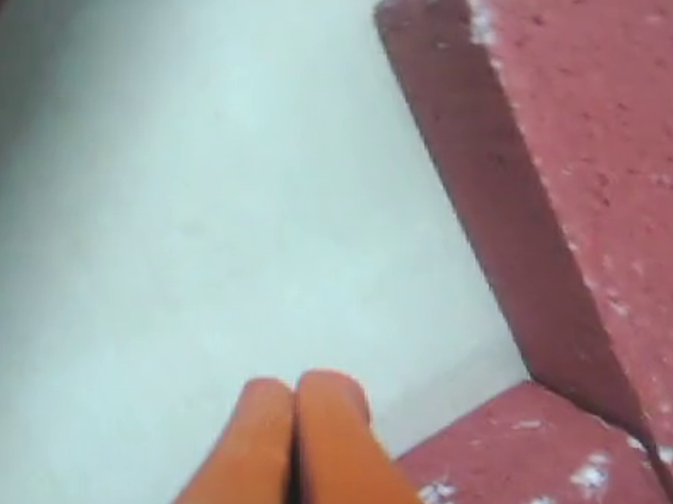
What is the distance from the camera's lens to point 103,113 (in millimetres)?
190

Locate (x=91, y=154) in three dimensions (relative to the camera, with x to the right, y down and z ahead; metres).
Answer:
(-0.056, -0.022, 0.190)

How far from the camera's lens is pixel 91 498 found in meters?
0.199

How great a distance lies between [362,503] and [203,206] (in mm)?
124

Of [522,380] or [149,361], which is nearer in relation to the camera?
[149,361]

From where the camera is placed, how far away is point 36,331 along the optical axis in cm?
19.1

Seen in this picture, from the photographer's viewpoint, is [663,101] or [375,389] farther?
[375,389]

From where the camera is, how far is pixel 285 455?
0.095 metres

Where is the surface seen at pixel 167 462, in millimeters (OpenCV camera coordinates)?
(-41, 50, 203)

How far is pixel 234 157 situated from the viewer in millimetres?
200

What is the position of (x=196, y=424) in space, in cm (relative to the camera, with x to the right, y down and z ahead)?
(-3.4, 4.2, 20.4)

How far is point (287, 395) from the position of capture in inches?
4.31

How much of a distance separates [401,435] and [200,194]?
81 millimetres

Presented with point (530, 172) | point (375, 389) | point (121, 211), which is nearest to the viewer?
point (530, 172)

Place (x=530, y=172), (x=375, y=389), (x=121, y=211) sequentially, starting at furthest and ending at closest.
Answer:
(x=375, y=389) > (x=121, y=211) > (x=530, y=172)

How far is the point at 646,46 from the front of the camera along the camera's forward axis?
174mm

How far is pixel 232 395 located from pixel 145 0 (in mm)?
96

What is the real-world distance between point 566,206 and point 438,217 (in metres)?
0.049

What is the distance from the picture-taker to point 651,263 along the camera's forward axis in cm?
18.0

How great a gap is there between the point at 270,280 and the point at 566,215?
0.072 m

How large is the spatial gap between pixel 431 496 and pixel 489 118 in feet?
0.288

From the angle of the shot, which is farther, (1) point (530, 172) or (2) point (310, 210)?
(2) point (310, 210)

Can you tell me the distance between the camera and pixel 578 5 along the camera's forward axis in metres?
0.169
